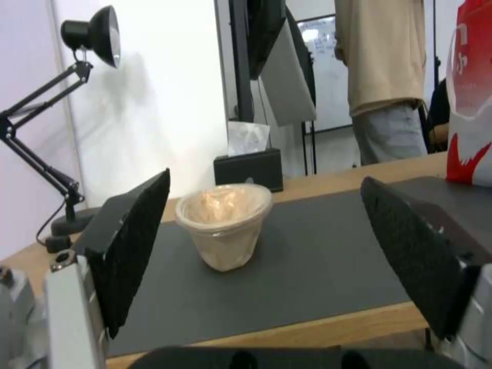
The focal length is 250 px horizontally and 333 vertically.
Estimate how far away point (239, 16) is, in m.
0.966
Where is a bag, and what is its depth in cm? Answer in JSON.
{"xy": [468, 102], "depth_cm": 47.1}
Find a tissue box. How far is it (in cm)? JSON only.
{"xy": [248, 168], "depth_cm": 73.1}
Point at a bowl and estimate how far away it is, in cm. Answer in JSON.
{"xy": [224, 225], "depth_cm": 30.4}
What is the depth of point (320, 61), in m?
2.726
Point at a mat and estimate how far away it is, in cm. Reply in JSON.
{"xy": [307, 266], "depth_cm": 34.6}
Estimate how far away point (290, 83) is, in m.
1.968
